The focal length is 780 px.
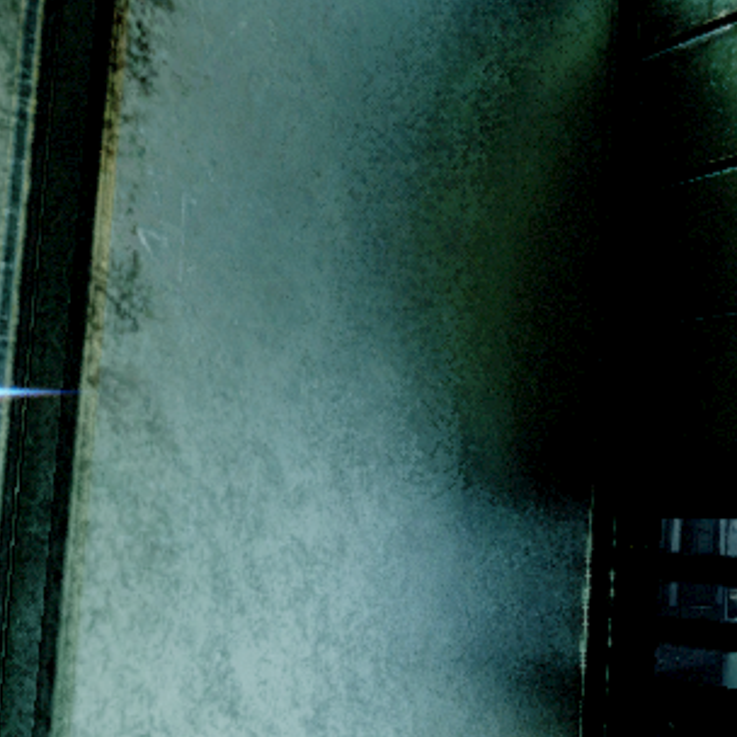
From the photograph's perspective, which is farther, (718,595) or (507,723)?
(718,595)

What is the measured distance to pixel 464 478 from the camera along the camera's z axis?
1796 mm

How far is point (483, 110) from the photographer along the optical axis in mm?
1991

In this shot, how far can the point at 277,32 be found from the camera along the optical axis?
1507 millimetres

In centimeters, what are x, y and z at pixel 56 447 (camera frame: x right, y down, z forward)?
(-45, 12, 109)

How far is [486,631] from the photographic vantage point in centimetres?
180

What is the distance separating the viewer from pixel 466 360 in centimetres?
185

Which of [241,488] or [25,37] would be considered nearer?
[25,37]

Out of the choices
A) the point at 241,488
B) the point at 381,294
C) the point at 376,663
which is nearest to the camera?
the point at 241,488

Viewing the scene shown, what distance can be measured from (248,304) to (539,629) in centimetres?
119

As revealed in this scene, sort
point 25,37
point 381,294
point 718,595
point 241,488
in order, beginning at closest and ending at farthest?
point 25,37, point 241,488, point 381,294, point 718,595

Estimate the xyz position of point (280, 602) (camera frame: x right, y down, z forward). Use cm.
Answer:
(-16, 43, 134)

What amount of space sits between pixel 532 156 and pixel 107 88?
4.02ft

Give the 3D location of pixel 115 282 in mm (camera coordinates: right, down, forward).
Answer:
(-385, -120, 1187)

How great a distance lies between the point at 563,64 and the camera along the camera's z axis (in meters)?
2.31

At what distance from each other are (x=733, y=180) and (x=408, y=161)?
1.16m

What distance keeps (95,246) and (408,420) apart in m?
0.76

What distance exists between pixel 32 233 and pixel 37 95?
198mm

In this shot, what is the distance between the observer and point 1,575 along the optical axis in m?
1.00

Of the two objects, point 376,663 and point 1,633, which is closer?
point 1,633

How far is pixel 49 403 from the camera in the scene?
44.5 inches

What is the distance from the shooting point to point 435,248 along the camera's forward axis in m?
1.80

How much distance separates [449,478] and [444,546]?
15cm
